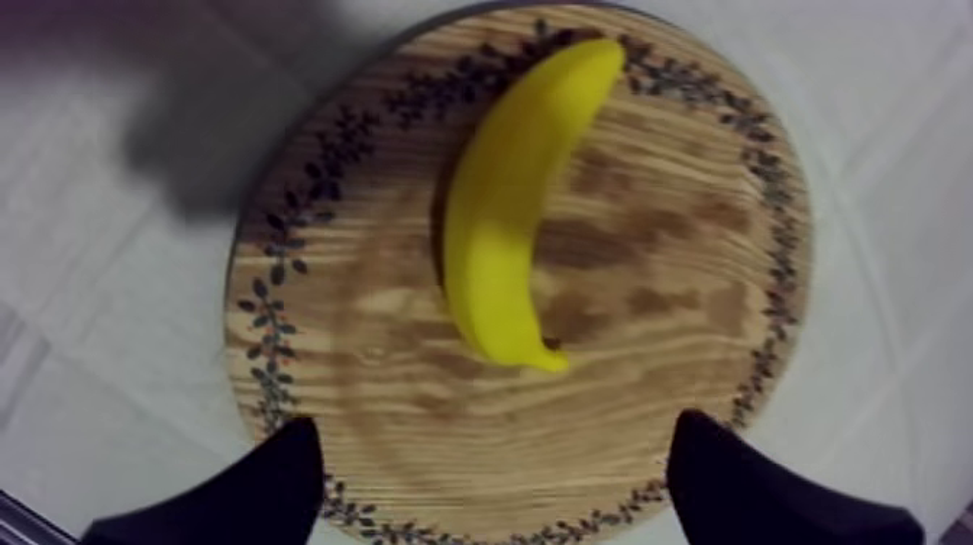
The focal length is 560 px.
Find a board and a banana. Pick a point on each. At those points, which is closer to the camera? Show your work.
Board: at (668, 277), depth: about 27.0 cm
Banana: at (511, 218), depth: about 21.6 cm
Comparison: 21.6 < 27.0
Closer: banana
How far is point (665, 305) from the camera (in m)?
0.276
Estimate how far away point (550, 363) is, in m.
0.261
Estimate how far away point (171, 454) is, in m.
0.244
